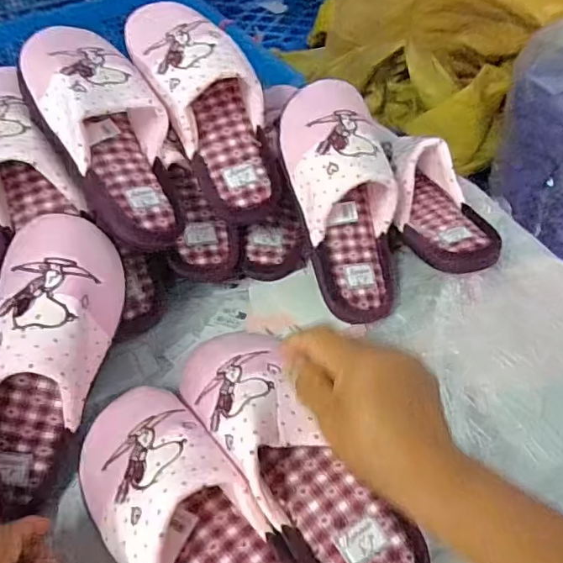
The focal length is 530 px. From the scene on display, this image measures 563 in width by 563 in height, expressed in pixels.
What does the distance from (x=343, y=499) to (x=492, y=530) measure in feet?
0.442

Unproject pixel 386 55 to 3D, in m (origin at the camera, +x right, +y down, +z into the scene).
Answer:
(0.238, -0.512, 1.210)

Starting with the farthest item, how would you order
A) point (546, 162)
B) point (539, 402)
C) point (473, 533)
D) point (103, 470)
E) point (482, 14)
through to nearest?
point (482, 14)
point (546, 162)
point (539, 402)
point (103, 470)
point (473, 533)

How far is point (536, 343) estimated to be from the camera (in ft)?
1.558

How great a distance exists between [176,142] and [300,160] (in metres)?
0.134

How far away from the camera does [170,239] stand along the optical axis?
50.4 centimetres

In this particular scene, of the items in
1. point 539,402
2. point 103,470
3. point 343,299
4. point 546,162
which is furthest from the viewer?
point 546,162

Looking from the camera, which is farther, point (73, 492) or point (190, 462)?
point (73, 492)

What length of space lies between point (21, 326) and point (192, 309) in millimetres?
207

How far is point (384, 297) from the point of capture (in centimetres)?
54.5

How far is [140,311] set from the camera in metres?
0.531

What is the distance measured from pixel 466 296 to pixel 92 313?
0.348 m

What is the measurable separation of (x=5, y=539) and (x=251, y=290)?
328 millimetres

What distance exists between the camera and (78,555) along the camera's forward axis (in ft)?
1.314

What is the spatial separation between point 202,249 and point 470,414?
30.3cm

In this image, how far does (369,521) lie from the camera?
0.380 meters

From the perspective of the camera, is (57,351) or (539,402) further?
(539,402)

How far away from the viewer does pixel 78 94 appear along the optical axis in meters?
0.473

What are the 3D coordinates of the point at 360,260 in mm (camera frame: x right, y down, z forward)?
(82, -21, 546)

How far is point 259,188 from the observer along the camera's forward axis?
0.549m

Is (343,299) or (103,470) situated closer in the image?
(103,470)

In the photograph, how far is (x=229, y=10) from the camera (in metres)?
2.022

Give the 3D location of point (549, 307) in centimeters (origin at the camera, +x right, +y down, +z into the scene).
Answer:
(25.3, 2.4, 50.2)
